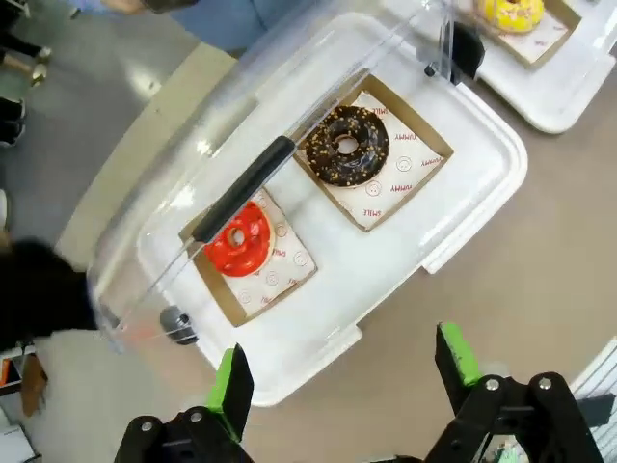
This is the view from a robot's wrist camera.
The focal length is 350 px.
Q1. Is the distance from the camera to the spot at pixel (324, 367) greater than the distance to the black handle seen at (242, 188)? Format: JSON
A1. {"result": true}

Q2. Say the depth of the red donut seen at (239, 238). Give it in mm. A rough figure will do. Format: JSON
A2. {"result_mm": 412}

Q3. Between the black handle seen at (242, 188) and the red donut seen at (239, 238), how far is it in mm? A rough figure will do. Format: JSON
A3. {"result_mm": 200}

Q4. Tell me how far into the scene the spot at pixel (527, 57) sits, measured from the camera. Give it in mm. A rough figure will do. Format: JSON
A4. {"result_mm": 328}

Q5. Depth to the spot at pixel (340, 118), please. Give it in mm. A rough figure will do. Format: JSON
A5. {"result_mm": 369}

Q6. is the spot at pixel (448, 285) more distant from the lens than the spot at pixel (251, 191)
Format: JSON
A6. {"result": true}

Q7. Report the depth value at the spot at pixel (167, 303). Give it in mm. A rough figure will do. Format: JSON
A7. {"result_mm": 440}

